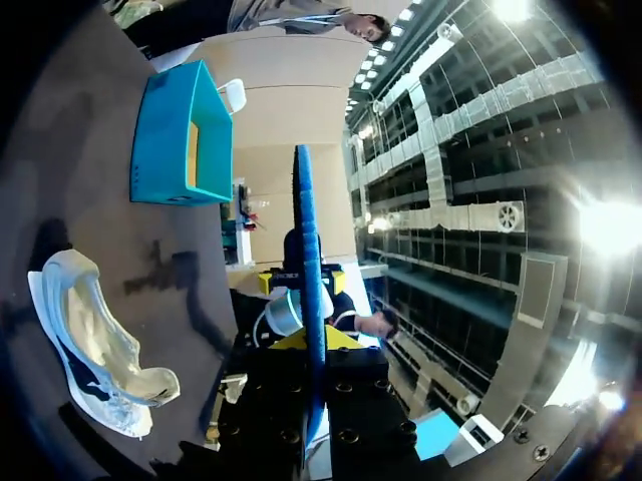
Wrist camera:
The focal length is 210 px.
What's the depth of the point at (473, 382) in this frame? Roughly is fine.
The estimated depth of the point at (473, 382) from the camera is 325 cm.
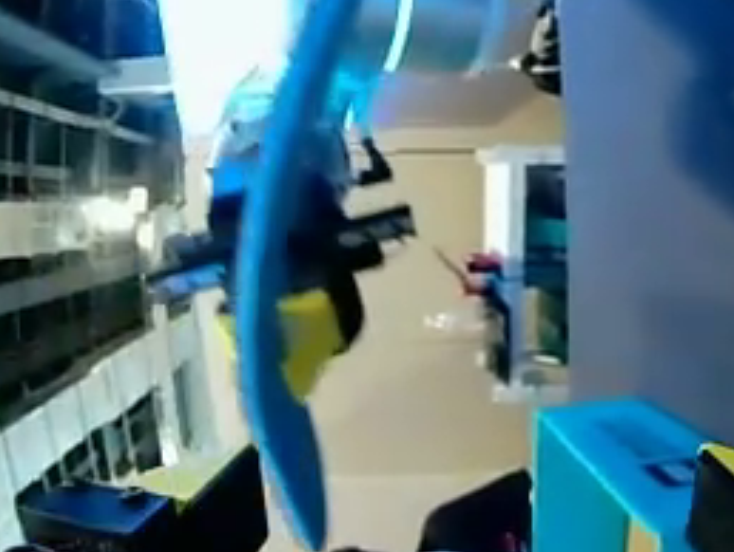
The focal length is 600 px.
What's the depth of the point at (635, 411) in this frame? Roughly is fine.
The estimated depth of the point at (635, 411) from the camera is 65 cm.
